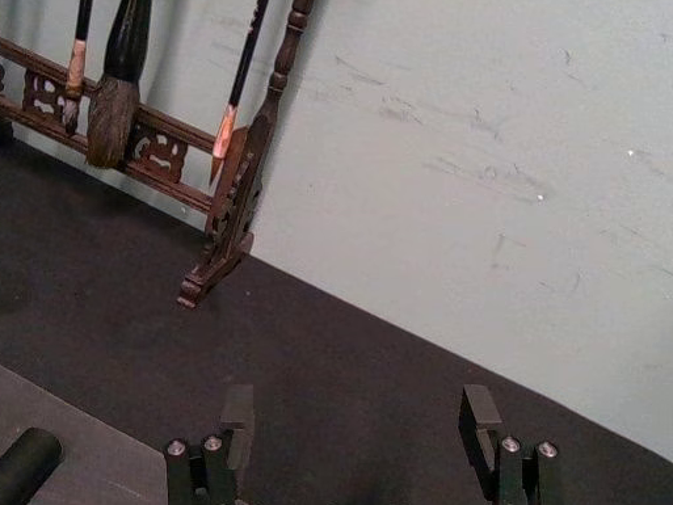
Looking through the camera, the point at (312, 118) is about 39 centimetres away.
The point at (17, 451) sits 22 centimetres from the camera.
The straight-line distance between the point at (17, 451) and the point at (625, 260) is 38 centimetres.
Taking depth into account, the point at (211, 413) and the point at (504, 238) are 24 centimetres apart.
The camera is separated from the point at (211, 413) by 30 centimetres.
From the viewpoint of this photo, the point at (504, 238) is 39 centimetres away.
The depth of the point at (318, 366) is 36 centimetres.
